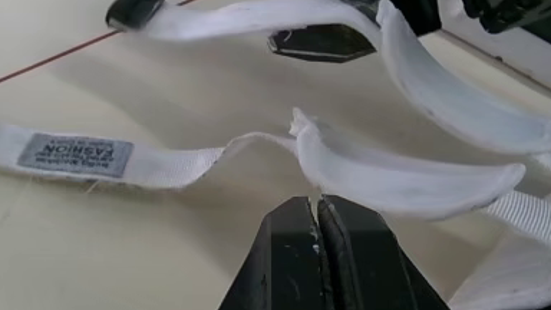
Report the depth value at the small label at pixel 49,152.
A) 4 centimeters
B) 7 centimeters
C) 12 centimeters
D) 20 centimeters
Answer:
D
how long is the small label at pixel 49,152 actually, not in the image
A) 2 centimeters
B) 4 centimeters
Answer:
B
